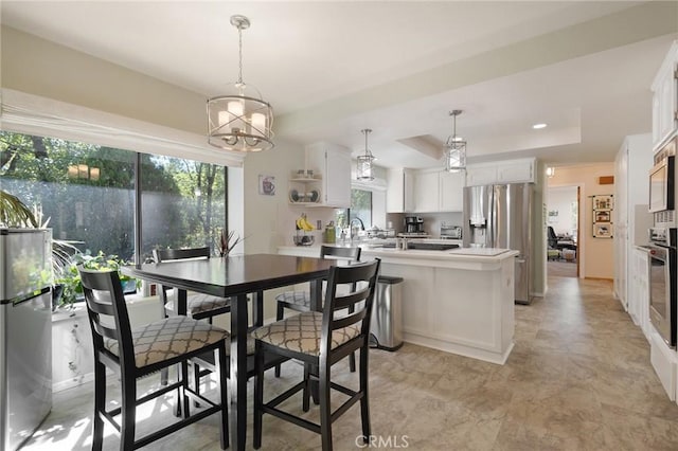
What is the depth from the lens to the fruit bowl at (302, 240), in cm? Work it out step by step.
Edges: (293, 240), (314, 240)
Physical size across the view ≈ 27.4 cm
Size in the image = 314 − 293 = 21 px
Focal length ≈ 330 px
Depth = focal length × physical size / size in the image = 330 × 27.4 / 21 = 430.6 cm
